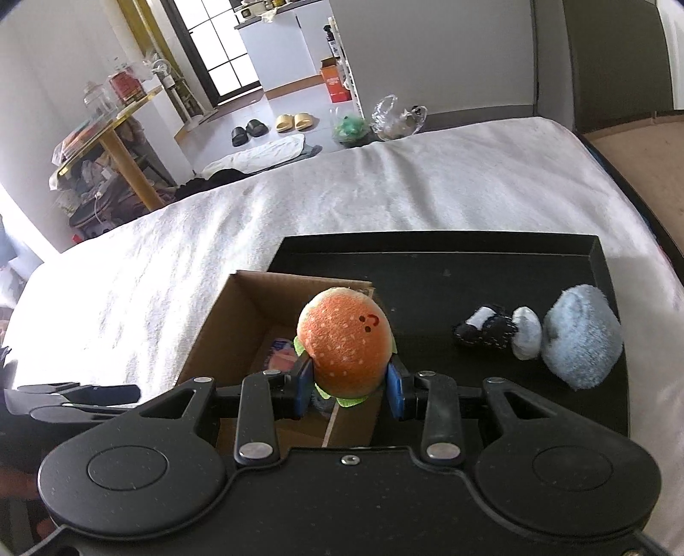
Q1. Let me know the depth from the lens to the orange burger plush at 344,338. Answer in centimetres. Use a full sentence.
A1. The photo places the orange burger plush at 344,338 at a depth of 12.3cm.

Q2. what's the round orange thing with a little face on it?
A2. It's a plush toy that looks like a burger bun.

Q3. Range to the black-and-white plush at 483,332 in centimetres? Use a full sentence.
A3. In camera coordinates, the black-and-white plush at 483,332 has a depth of 26.2cm.

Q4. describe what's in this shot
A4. A gripper holds a plush toy over an open box, next to a black tray with fluffy items on a white-covered surface, with a cluttered room behind.

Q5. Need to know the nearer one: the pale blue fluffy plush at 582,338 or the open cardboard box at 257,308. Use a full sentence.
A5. Of the pale blue fluffy plush at 582,338 and the open cardboard box at 257,308, the lower depth value goes to the pale blue fluffy plush.

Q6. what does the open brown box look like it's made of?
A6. Cardboard

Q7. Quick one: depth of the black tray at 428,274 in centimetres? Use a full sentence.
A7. The distance from the camera to the black tray at 428,274 is 34.8cm.

